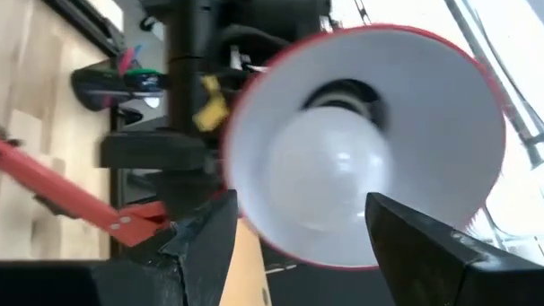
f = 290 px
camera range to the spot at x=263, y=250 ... 1.522 m
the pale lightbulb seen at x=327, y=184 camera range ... 0.143 m
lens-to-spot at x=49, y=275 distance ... 0.034 m
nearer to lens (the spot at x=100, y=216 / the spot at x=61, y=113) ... the spot at x=100, y=216
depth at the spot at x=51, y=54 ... 0.487 m
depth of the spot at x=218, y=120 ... 0.209 m
